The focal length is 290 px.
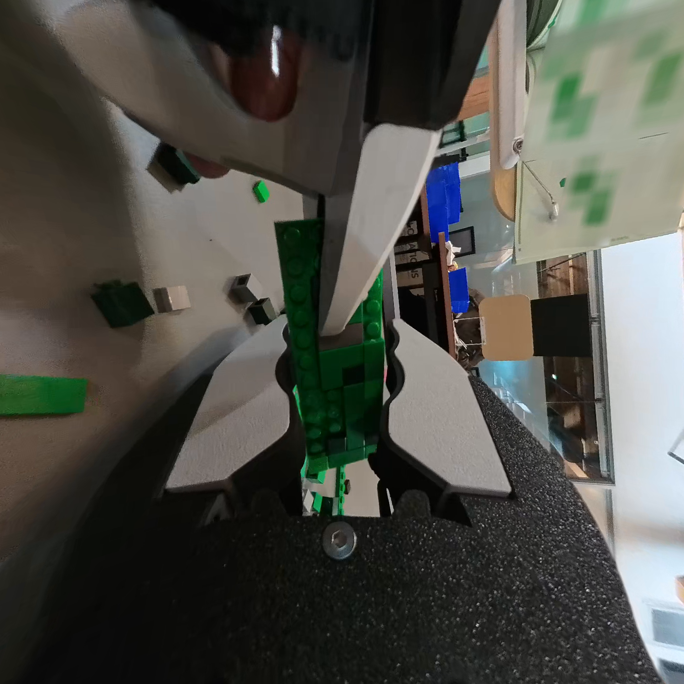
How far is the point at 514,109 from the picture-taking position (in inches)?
10.46

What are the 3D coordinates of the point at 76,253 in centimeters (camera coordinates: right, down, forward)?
(-6.7, -2.2, 7.2)

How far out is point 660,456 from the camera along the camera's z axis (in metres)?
3.045

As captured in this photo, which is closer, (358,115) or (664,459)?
(358,115)

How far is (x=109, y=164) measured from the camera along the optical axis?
0.268 feet

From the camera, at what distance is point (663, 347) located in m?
2.947

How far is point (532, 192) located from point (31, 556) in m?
0.417

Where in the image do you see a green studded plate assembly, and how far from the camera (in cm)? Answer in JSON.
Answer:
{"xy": [333, 388], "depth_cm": 10.2}

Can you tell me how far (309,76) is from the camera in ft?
0.159

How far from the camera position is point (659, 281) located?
114.55 inches

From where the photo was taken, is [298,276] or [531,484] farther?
[298,276]

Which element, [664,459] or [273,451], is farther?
[664,459]

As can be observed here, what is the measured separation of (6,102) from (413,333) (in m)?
0.123

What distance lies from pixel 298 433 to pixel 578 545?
0.200 feet

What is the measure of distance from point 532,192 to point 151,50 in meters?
0.368

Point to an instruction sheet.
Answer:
(599, 129)

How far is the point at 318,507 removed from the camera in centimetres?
16.7

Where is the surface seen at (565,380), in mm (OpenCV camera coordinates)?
(2604, 445, 3338)

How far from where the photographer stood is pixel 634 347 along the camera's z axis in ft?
9.975
